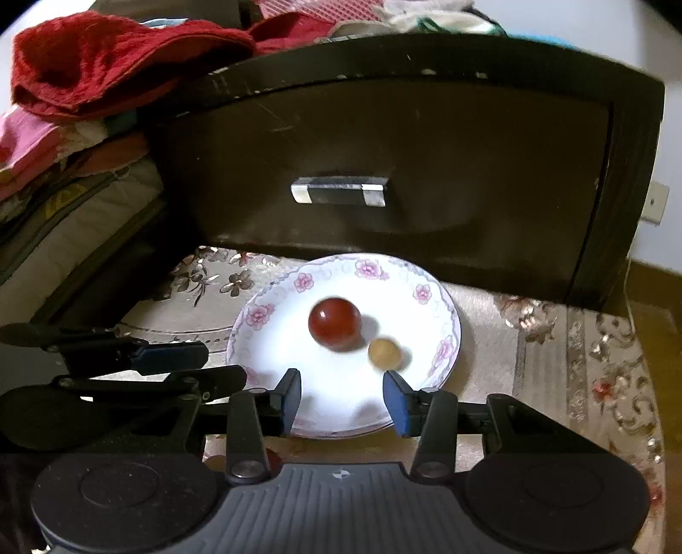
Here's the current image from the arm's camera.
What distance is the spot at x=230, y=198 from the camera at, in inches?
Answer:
13.5 inches, roughly.
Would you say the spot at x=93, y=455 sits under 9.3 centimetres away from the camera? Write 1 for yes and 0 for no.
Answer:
1
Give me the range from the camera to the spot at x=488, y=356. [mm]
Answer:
Approximately 229 millimetres.
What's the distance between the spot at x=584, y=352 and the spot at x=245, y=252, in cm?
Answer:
Close to 38.3 centimetres.
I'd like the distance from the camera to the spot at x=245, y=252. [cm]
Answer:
Around 38.1 centimetres.
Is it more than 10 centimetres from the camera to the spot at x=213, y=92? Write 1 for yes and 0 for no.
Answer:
1
